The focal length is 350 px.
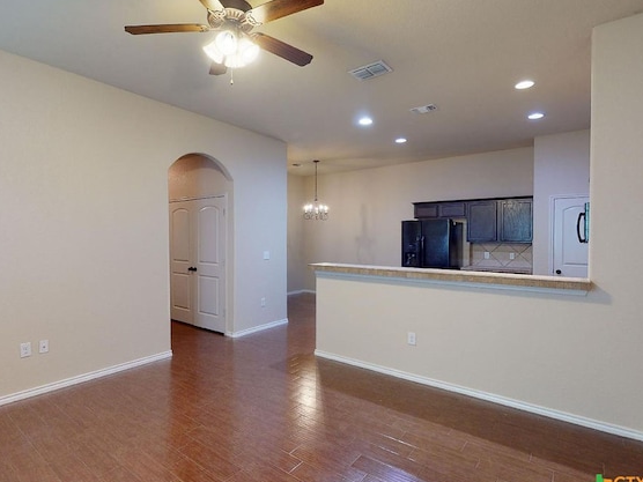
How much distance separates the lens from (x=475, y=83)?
140 inches

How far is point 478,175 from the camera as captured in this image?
21.3 feet

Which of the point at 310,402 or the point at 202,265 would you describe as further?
the point at 202,265

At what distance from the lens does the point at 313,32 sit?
269cm

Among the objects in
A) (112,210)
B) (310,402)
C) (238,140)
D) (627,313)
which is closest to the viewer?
(627,313)

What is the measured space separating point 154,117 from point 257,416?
133 inches

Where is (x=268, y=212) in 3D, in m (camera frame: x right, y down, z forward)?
(-0.82, -0.45, 5.46)

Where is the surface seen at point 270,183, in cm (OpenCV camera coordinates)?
(-80, -90, 546)

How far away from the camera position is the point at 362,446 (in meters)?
2.37

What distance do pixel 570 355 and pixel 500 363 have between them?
0.52 meters

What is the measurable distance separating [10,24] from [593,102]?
4.32m

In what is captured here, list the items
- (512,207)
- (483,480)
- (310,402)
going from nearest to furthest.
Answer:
1. (483,480)
2. (310,402)
3. (512,207)

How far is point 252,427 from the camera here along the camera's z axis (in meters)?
2.63

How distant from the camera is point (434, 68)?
3.24 metres

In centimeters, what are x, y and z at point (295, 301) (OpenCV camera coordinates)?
(-58, 137, 789)

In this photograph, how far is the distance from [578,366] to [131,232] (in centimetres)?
433

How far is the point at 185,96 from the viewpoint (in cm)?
387

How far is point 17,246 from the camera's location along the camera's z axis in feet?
10.1

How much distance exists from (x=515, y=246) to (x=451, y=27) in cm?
460

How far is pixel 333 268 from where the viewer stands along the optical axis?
396 cm

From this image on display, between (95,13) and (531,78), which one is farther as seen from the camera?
(531,78)

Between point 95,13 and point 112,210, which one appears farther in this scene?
point 112,210

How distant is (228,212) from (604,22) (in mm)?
4332
